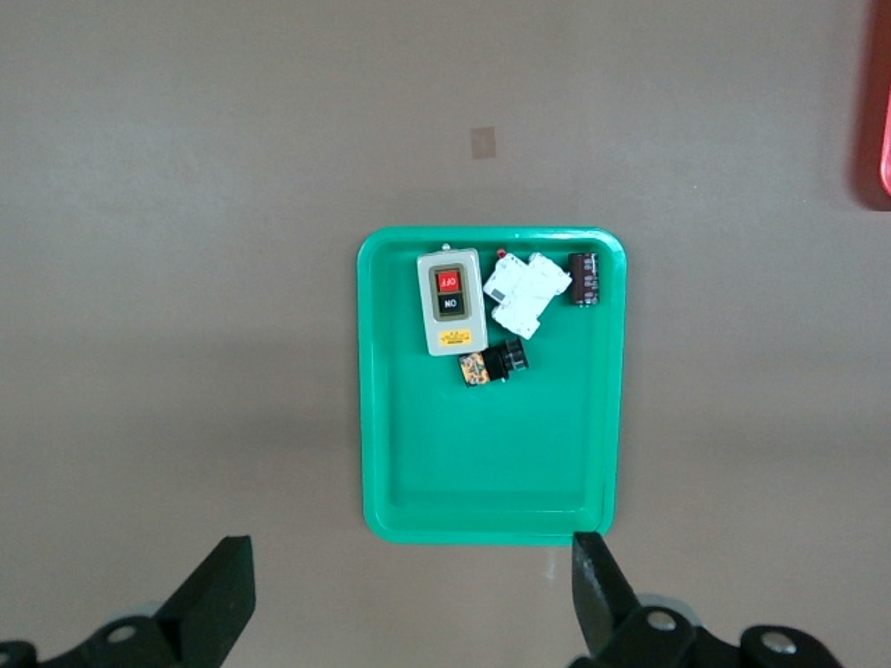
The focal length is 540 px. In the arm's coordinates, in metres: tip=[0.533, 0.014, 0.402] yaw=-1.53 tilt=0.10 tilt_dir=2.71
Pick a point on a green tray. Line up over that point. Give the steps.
Green tray: pixel (508, 462)
Going straight down, the gripper lands at: (455, 340)
Offset right in the image ≈ 0.054 m
Offset up in the image ≈ -0.144 m
Image right, in the arm's axes = (cos(yaw), sin(yaw)) = (cos(-1.53), sin(-1.53)) = (0.041, -0.999)
Image up, in the arm's axes = (-sin(yaw), cos(yaw)) = (0.999, 0.041)
Move = offset right * image right + offset up * image up = 0.054 * (0.041, -0.999) + (-0.144) * (0.999, 0.041) = (-0.142, -0.060) m
Target = tip + move = (0.533, 0.014) + (-0.142, -0.060) = (0.391, -0.046) m
Distance to move = sqrt((-0.142)^2 + (-0.060)^2) = 0.154 m
Lined up before the move (within 0.02 m)? 0.154 >= 0.02, so no
